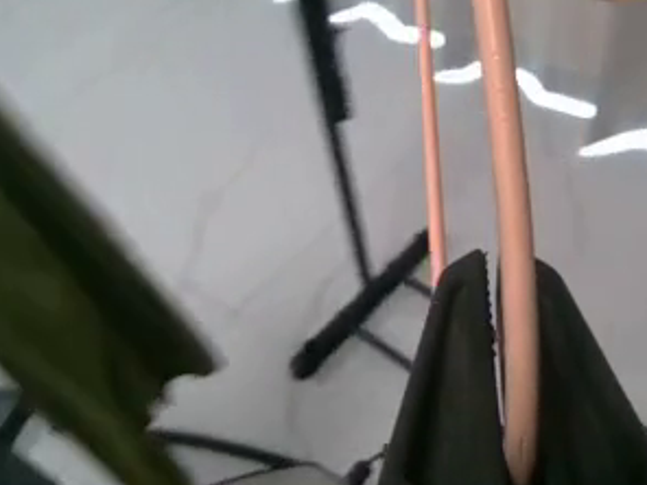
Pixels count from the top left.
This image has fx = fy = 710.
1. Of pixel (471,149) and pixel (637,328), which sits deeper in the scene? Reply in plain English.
Comparing how far pixel (471,149) and pixel (637,328) are from the camera, the farther is pixel (471,149).
